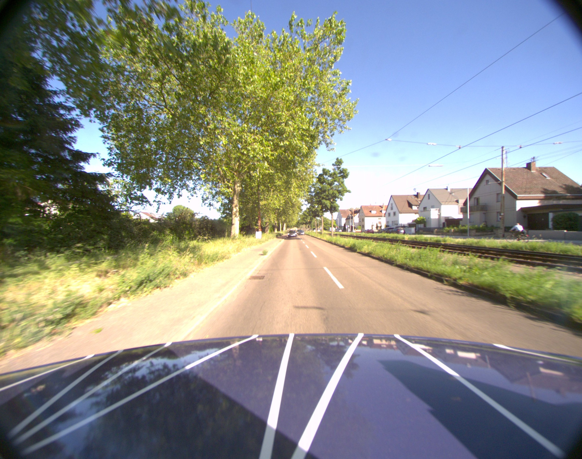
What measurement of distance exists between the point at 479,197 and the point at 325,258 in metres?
36.2

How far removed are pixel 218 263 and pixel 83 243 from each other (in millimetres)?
6670

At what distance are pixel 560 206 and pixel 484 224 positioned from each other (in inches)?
315

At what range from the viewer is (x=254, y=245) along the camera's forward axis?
17886 millimetres

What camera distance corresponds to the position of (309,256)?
13.8 meters

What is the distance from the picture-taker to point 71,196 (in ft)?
28.4

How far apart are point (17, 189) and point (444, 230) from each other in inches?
1756

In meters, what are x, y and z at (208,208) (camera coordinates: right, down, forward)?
(-8.82, -2.46, 21.45)

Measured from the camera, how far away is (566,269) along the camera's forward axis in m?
7.99

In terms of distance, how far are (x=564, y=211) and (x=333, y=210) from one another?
89.0ft

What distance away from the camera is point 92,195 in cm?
995

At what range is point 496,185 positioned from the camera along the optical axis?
30.7 meters

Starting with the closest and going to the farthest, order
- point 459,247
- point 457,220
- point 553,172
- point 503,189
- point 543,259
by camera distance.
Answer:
point 543,259
point 459,247
point 503,189
point 553,172
point 457,220

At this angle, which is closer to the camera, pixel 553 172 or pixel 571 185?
pixel 571 185

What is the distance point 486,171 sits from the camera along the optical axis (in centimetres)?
3202

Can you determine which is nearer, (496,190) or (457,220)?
(496,190)

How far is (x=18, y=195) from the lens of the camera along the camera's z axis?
23.9 feet

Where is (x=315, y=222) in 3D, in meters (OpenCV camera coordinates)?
(6.77, -2.81, 59.89)

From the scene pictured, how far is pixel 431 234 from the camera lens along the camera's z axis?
39.4 m

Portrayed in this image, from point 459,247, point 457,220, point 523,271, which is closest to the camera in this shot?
point 523,271

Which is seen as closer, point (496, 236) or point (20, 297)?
point (20, 297)

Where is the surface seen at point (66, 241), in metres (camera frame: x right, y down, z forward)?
(-9.98, 0.41, 9.05)

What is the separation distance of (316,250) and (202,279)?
12788 mm
